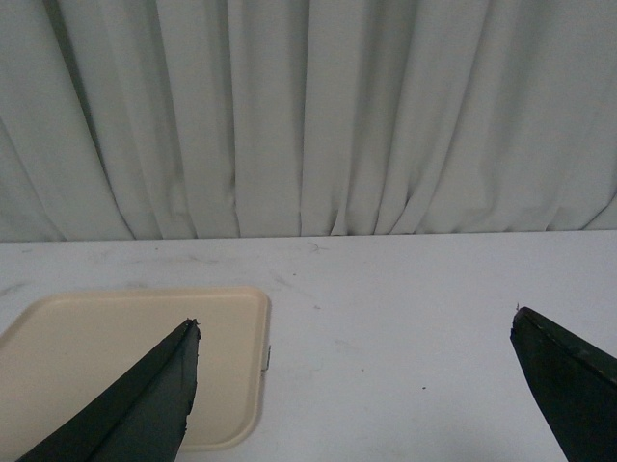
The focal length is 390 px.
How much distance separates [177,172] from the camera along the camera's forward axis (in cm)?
56.1

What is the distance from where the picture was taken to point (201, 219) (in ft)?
2.007

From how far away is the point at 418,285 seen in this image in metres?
0.534

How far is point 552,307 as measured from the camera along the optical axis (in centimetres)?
49.3

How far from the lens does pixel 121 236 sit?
637mm

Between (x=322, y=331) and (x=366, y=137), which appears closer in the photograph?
(x=322, y=331)

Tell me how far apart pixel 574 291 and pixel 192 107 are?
0.567 metres

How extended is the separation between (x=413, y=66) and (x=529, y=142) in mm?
210

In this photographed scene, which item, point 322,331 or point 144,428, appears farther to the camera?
point 322,331

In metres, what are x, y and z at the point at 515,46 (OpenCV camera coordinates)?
(0.254, -0.234, 0.469)

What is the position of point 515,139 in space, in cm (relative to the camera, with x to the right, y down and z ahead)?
(28.8, -13.5, 53.3)

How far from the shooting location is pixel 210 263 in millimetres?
584

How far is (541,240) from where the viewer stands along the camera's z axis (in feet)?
2.060

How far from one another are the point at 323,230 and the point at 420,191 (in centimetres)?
16.7

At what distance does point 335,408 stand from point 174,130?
1.338ft

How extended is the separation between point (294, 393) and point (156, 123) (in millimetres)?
383

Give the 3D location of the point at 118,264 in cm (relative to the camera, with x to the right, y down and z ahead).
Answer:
(-29.3, 4.4, 58.5)

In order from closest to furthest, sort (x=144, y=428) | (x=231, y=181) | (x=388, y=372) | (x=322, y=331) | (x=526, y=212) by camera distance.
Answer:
1. (x=144, y=428)
2. (x=388, y=372)
3. (x=322, y=331)
4. (x=231, y=181)
5. (x=526, y=212)

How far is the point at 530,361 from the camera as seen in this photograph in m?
0.092

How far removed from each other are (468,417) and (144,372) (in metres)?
0.371

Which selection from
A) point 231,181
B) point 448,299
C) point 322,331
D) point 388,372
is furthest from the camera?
point 231,181

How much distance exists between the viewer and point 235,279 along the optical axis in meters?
0.548

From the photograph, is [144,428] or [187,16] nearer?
[144,428]
